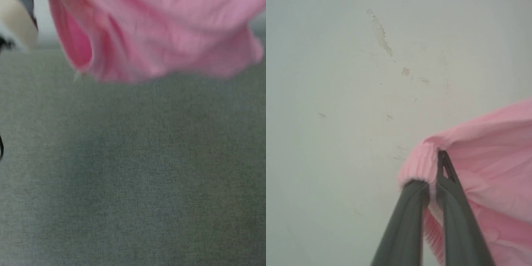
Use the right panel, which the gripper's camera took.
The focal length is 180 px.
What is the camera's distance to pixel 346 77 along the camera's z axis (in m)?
0.404

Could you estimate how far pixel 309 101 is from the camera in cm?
40.5

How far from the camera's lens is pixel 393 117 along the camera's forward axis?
42.2cm

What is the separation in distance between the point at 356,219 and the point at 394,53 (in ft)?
1.272

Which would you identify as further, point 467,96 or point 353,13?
point 467,96

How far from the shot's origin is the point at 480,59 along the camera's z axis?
408 mm

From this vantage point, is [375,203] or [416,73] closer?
[416,73]

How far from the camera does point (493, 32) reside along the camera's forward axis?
402 millimetres

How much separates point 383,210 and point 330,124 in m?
0.235

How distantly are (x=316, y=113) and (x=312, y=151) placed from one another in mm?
79

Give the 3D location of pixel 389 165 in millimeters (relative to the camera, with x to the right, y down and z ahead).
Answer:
(-21, 76, 438)

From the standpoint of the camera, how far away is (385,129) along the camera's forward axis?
1.394ft

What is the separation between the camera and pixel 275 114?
0.398m

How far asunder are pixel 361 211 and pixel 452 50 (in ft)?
1.409

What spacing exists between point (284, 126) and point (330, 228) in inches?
9.47

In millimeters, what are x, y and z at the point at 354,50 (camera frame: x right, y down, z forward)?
(-88, -166, 397)

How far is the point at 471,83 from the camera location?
0.419 m

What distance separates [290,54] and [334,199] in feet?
0.987

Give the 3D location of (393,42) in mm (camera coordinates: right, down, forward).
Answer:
(-11, -191, 400)

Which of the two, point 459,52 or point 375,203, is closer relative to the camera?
point 459,52

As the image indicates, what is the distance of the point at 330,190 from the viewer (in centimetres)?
42.9
